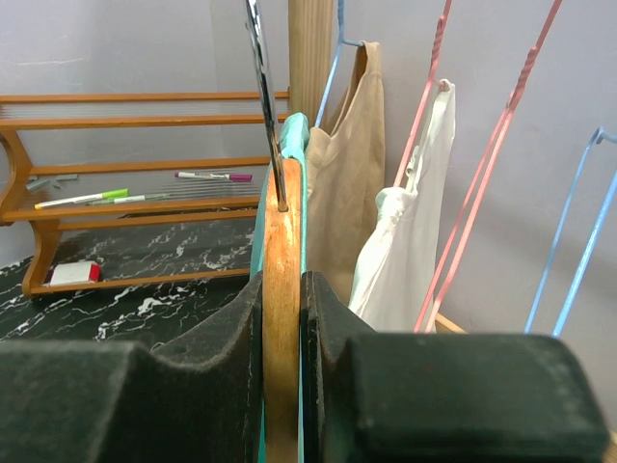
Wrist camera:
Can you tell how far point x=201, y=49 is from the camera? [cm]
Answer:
I'd say 80.5cm.
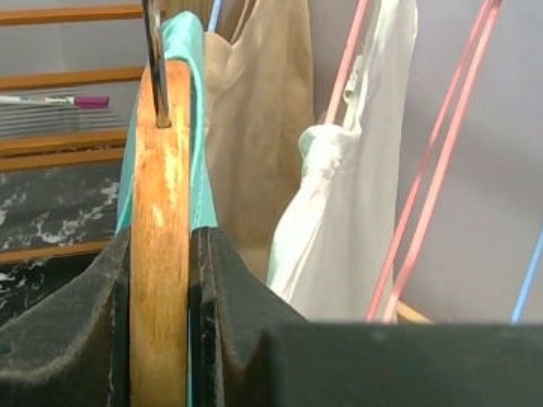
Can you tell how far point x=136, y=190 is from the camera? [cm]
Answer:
I'd say 11.0cm.
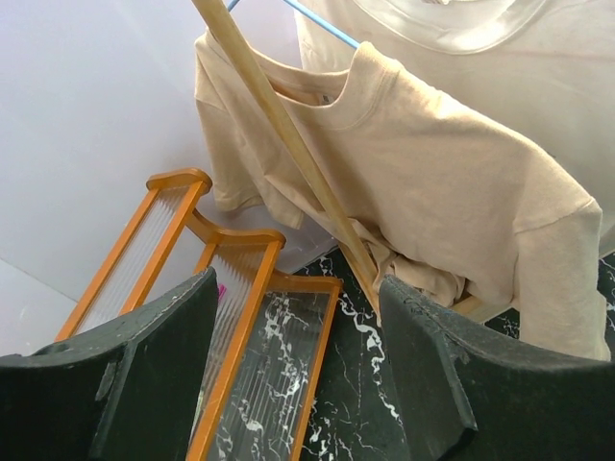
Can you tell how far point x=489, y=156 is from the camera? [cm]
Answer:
I'd say 21.9cm.
